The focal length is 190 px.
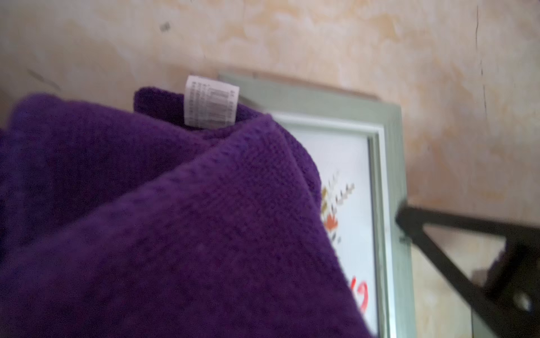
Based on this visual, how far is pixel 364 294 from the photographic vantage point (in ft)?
0.454

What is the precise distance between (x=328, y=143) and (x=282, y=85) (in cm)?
5.1

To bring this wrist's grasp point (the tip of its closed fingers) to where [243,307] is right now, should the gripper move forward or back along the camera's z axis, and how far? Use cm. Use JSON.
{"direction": "back", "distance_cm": 4.1}

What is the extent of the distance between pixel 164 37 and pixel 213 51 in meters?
0.029

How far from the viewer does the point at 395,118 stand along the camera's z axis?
0.158 m

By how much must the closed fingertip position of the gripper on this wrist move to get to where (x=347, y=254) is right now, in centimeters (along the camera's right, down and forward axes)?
(5.5, 0.9, 4.2)

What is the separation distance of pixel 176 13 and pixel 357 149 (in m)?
0.150

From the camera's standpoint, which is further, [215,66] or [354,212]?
[354,212]

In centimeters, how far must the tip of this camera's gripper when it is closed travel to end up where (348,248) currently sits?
7.1

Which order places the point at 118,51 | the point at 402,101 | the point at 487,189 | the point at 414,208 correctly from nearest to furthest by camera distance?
the point at 118,51, the point at 414,208, the point at 402,101, the point at 487,189

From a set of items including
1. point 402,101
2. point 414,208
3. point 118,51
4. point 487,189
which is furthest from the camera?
point 487,189

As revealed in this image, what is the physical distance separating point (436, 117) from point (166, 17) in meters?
0.250

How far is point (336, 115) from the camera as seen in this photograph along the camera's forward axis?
0.140 meters

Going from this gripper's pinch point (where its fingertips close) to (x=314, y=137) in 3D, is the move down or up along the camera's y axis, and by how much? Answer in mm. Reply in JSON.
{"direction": "up", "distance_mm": 71}

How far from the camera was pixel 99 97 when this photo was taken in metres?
0.101

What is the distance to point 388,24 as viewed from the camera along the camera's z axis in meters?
0.181

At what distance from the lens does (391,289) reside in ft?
0.462

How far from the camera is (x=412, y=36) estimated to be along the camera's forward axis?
0.628 ft

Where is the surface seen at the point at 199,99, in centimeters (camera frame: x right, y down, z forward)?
(-3.9, -3.4, 10.1)

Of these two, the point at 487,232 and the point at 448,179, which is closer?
the point at 487,232

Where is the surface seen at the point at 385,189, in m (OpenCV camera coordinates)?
(0.089, 0.017, 0.148)

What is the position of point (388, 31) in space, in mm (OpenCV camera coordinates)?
(111, -120, 180)

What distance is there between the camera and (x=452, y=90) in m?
0.208

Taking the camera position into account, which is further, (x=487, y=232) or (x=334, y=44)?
(x=334, y=44)

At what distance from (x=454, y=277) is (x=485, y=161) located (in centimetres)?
18.4

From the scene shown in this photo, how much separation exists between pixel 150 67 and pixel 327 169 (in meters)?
0.128

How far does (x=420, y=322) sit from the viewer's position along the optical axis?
162 mm
